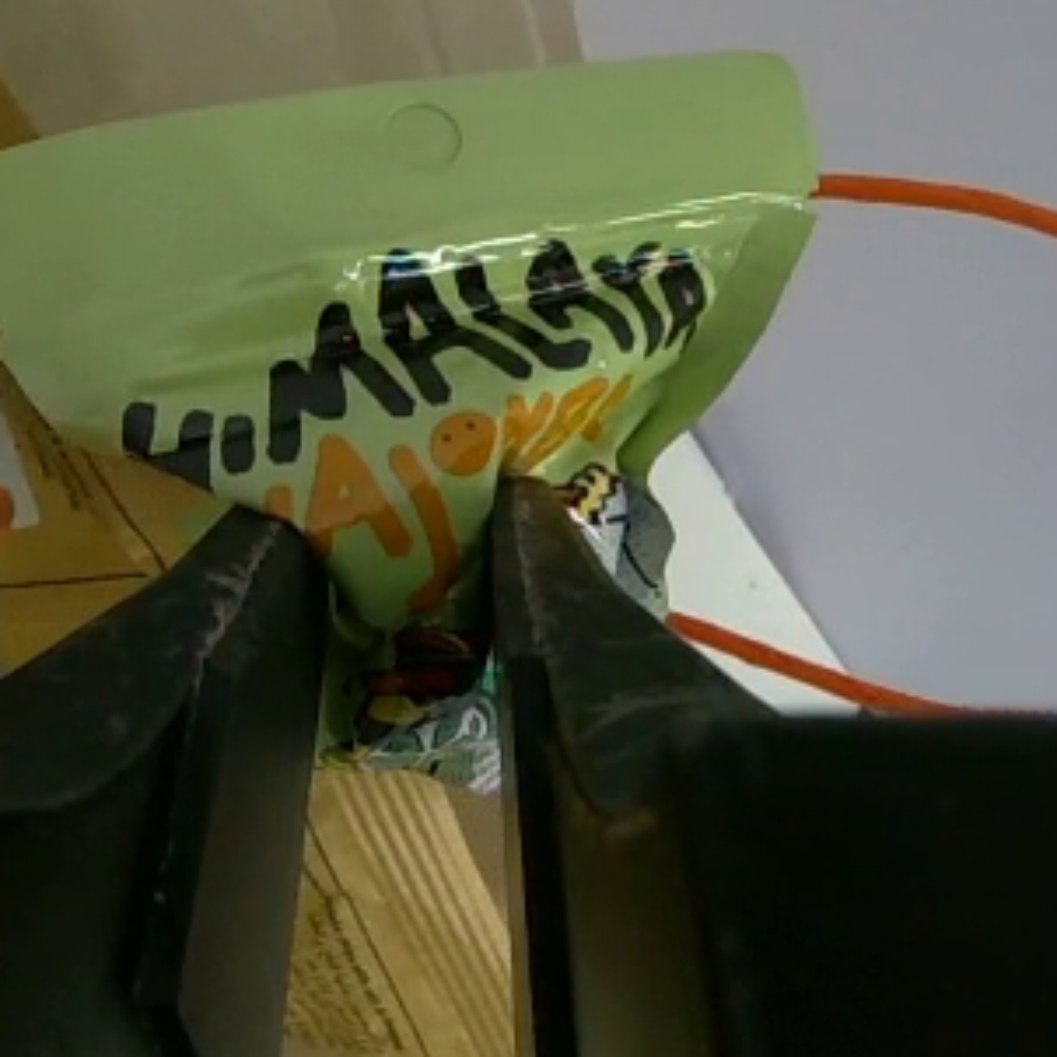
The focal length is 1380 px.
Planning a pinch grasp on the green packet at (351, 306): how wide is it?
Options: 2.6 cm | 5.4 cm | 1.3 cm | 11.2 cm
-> 5.4 cm
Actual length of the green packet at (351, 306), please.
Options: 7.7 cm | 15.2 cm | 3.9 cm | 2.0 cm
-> 7.7 cm
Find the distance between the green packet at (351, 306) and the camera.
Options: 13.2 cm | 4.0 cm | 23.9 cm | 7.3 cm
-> 13.2 cm
